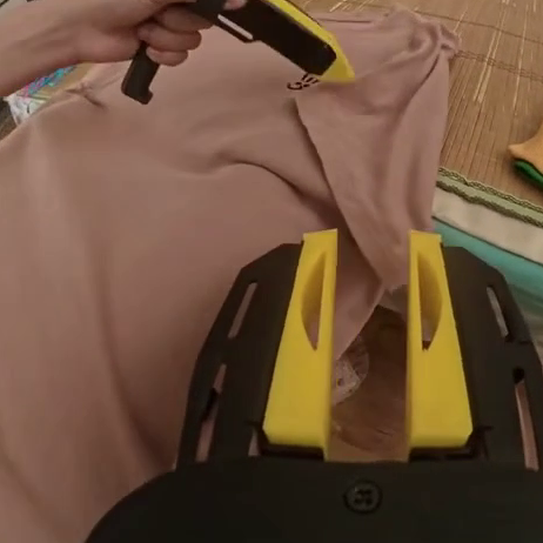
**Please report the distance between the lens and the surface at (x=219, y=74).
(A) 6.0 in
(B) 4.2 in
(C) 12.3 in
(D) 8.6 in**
C

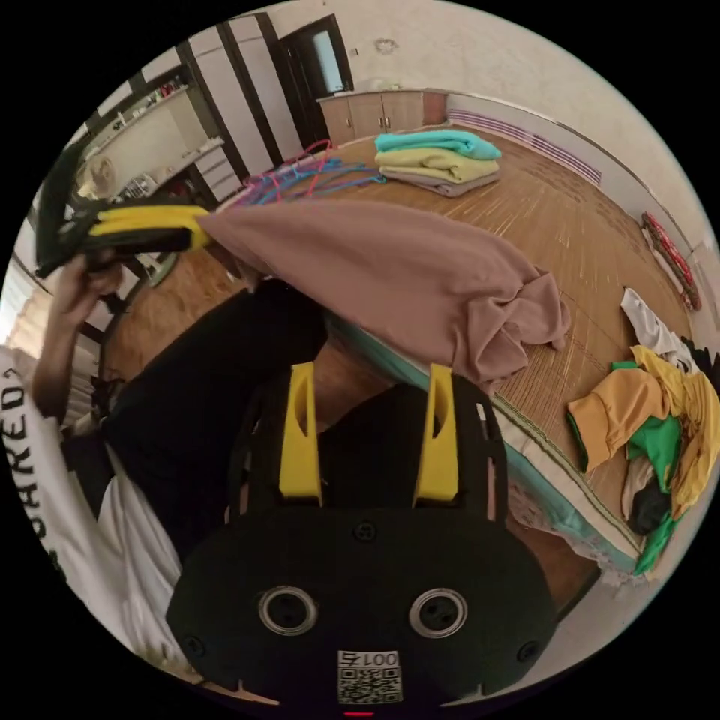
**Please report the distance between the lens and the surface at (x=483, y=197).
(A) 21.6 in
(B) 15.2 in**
B

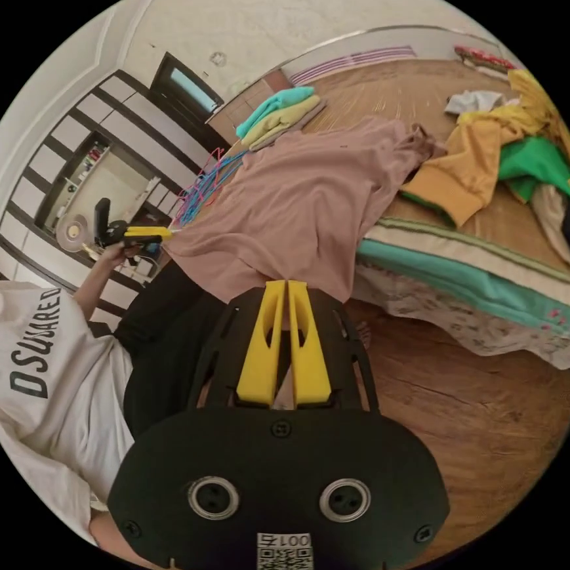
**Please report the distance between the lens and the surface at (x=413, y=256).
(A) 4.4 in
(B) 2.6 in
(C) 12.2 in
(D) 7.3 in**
D

